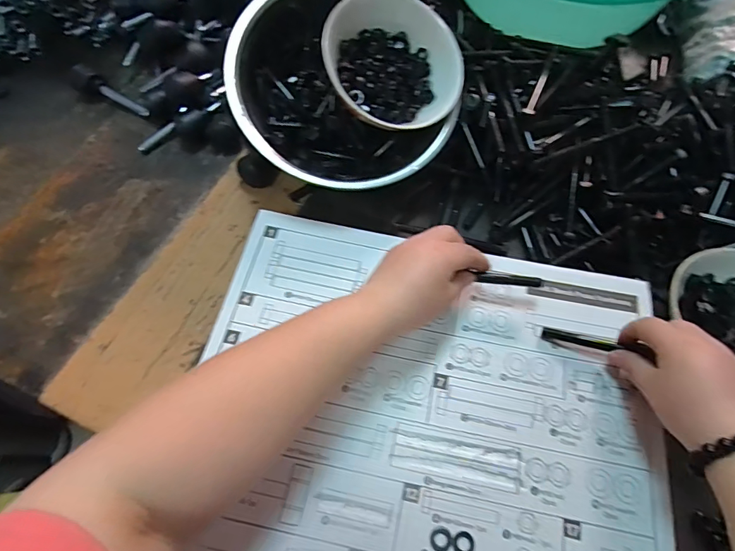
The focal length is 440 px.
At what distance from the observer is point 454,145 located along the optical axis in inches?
18.48

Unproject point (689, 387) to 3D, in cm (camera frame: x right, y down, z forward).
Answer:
(21.8, 7.6, 29.0)

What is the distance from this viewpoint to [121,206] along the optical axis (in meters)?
0.491

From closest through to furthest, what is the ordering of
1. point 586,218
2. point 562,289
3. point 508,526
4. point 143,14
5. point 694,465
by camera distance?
point 694,465 < point 508,526 < point 562,289 < point 586,218 < point 143,14

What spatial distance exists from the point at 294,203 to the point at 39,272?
0.262 metres

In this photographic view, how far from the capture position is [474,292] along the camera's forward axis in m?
0.408

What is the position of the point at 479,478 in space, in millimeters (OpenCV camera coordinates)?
(87, 155, 337)

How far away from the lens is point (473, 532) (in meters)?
0.320

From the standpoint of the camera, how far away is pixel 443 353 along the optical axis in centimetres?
38.0

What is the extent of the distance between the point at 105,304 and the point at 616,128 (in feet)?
1.817

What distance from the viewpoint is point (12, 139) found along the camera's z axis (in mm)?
543

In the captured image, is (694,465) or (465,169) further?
(465,169)

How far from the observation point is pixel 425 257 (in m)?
0.334

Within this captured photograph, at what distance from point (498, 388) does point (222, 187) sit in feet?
1.178

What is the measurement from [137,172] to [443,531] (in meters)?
0.483

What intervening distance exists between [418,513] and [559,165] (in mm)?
369

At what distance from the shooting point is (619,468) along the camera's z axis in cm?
33.6

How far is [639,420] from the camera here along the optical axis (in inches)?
13.77

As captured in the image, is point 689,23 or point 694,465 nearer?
point 694,465

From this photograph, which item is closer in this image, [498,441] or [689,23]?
[498,441]

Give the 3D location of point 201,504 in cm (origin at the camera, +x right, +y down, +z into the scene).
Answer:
(-8.8, 12.3, 24.1)

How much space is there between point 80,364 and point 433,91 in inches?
16.49

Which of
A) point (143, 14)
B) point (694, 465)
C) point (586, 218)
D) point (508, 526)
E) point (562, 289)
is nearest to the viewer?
point (694, 465)
